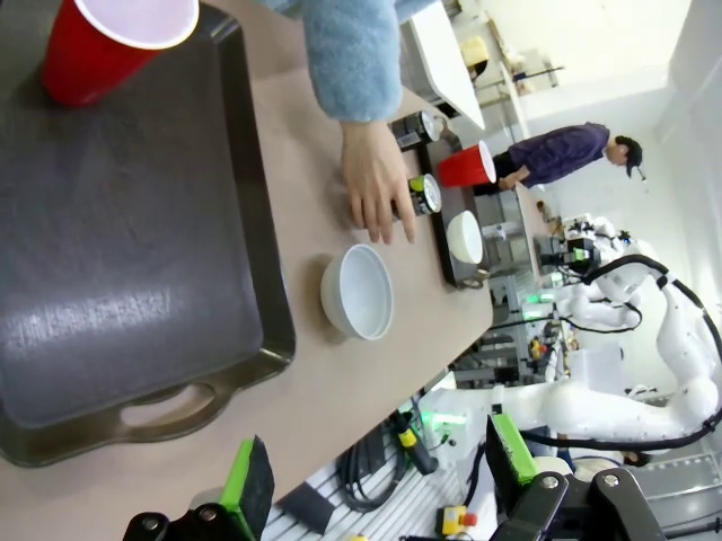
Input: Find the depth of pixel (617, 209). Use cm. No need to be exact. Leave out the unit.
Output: 356
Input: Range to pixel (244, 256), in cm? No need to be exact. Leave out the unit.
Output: 38
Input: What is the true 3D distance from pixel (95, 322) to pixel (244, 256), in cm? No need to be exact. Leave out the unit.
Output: 16
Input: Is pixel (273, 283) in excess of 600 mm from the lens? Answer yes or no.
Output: No
